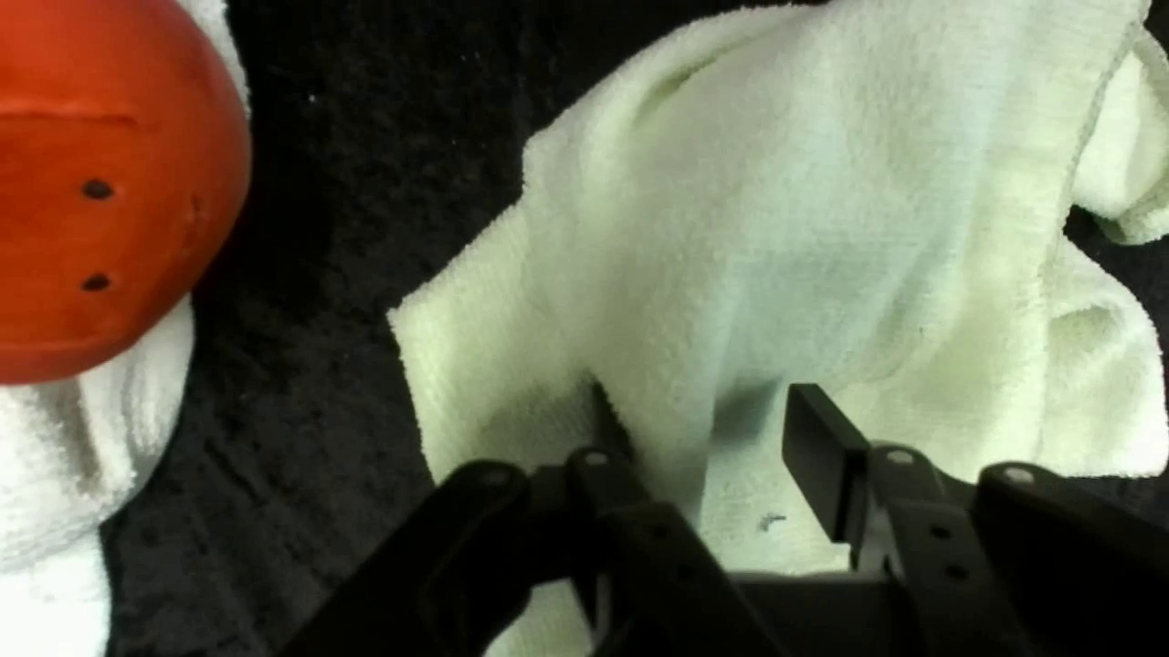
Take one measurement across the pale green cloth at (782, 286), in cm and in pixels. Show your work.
Actual size ~ 19.3 cm
Edges: (421, 286), (1124, 286)
Size in pixels = 1124 - 421 = 703 px
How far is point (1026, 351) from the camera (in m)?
0.17
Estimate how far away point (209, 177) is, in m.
0.13
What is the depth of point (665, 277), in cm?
14.5
